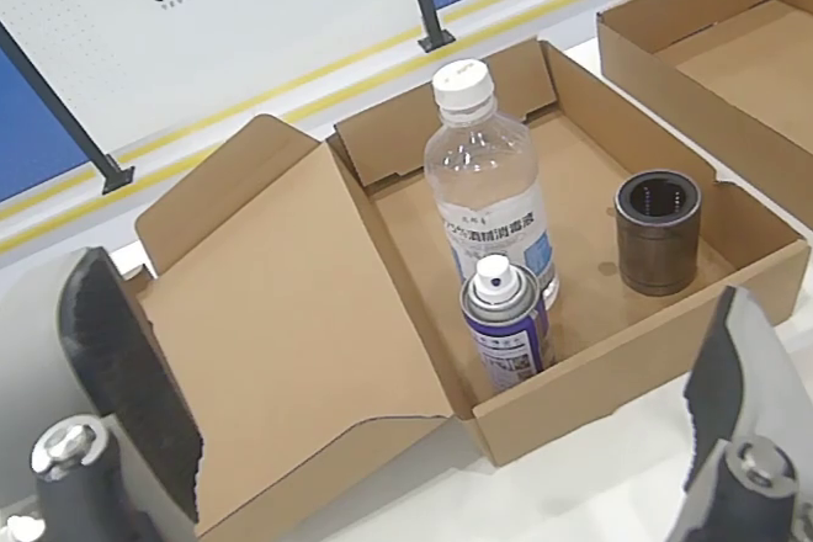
Operator: Suppose the arm on whichever side of the frame is closer handles the dark cylindrical bearing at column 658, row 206. Is that the right-side arm? Format: JSON
Robot: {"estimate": "yes"}
Operator: If the dark cylindrical bearing should be pushed toward the bottle at column 483, row 170, do the fingers go on its left or right side in the camera image? Format: JSON
Robot: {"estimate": "right"}
